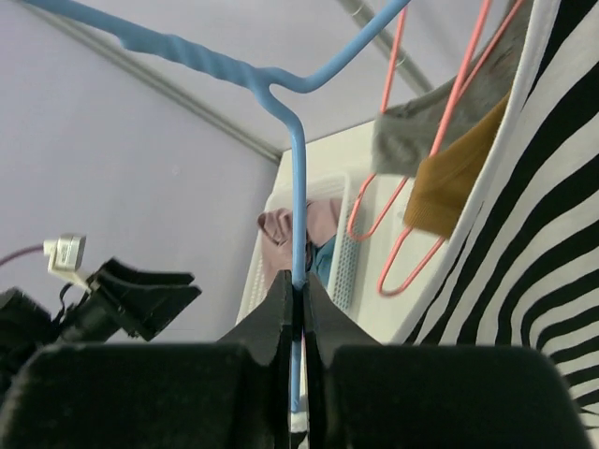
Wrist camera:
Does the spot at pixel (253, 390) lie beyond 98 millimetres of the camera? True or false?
false
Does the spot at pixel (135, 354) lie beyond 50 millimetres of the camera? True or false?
false
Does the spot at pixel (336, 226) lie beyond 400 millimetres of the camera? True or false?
true
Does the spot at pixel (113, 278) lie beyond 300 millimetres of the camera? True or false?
true
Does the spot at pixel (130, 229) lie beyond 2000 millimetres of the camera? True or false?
false
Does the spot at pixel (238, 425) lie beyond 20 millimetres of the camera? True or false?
true
